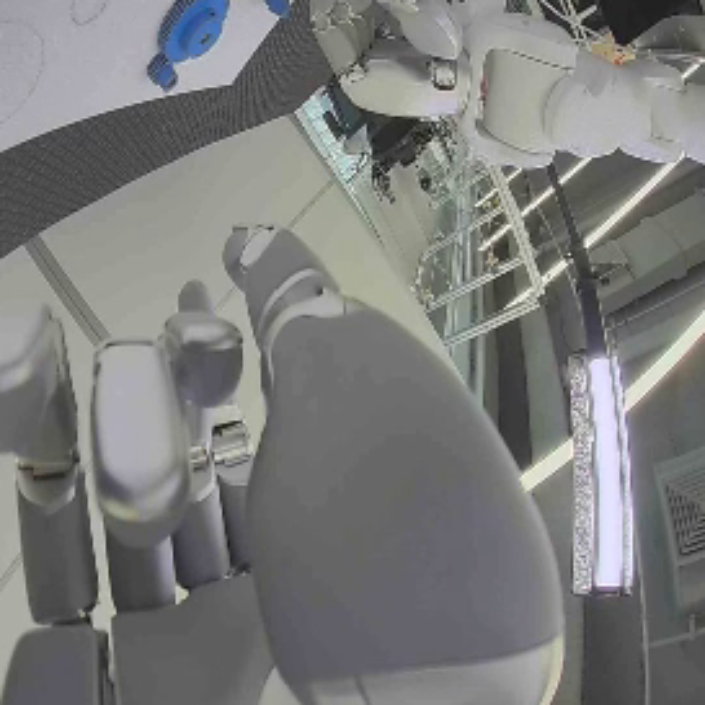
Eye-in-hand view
The spot at pixel <117, 117> sits 25.5 cm from the camera.
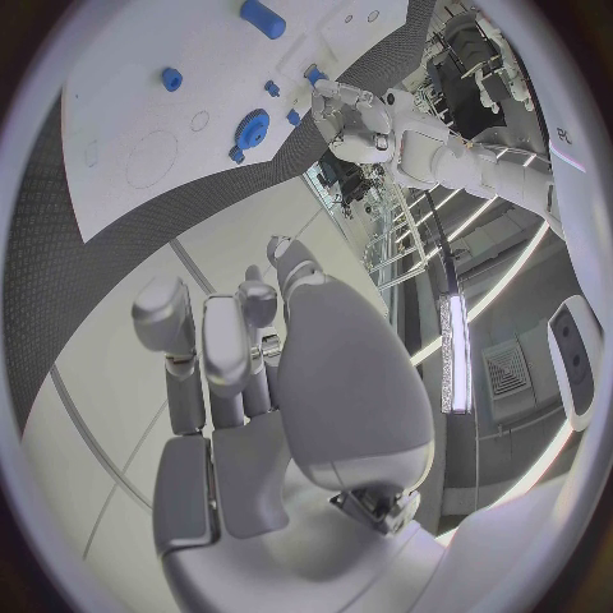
The spot at pixel <208, 240> sits 92.7 cm from the camera.
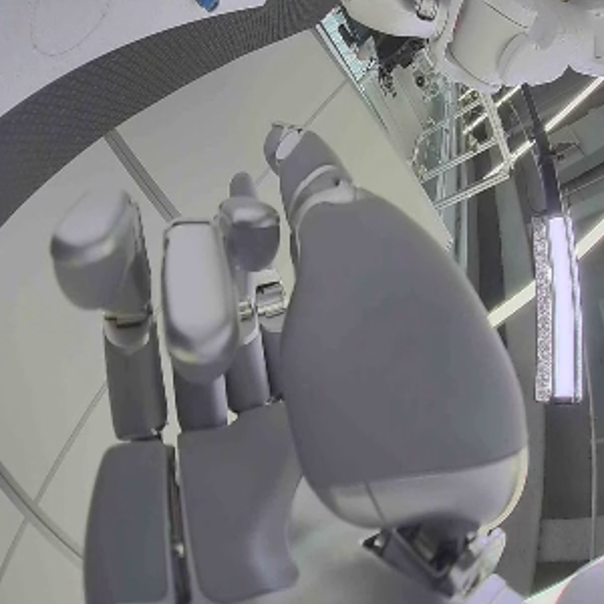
The spot at pixel <123, 19> sits 15.5 cm from the camera.
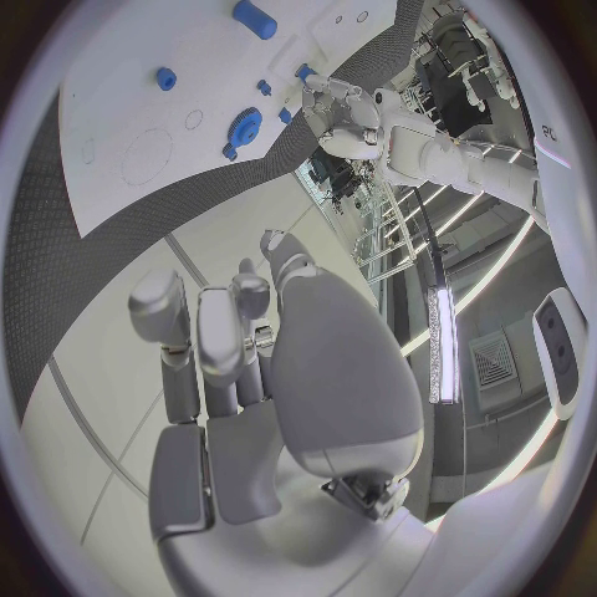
The spot at pixel <274, 189> sits 130.0 cm from the camera.
